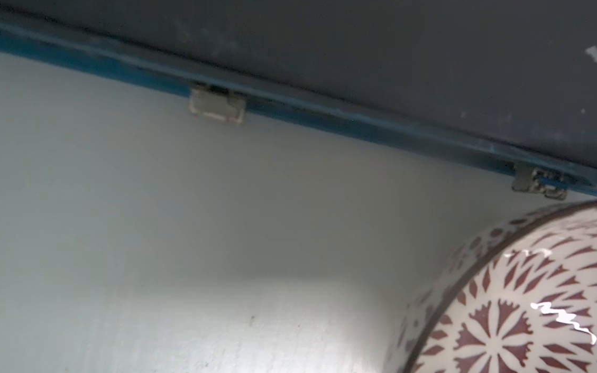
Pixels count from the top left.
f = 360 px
What's the distance from my viewpoint to the spot at pixel (455,367)?
=> 120 millimeters
Checking: how far is the bowl seen at (584,346) from my camera right now?
=> 111 millimeters
distance from camera to the spot at pixel (378,246)?
=> 127 millimeters
Tell me how far into the scene the spot at pixel (382,224) sits, measured from the camera.
=> 127 millimeters
Please compare the spot at pixel (580,372) and the spot at pixel (533,92) and say which is nearer to the camera.
=> The spot at pixel (533,92)
The spot at pixel (231,83) — depth?
=> 81 millimeters
How far does the spot at pixel (92,256) lie from the point of view of this shot?
=> 123 millimeters
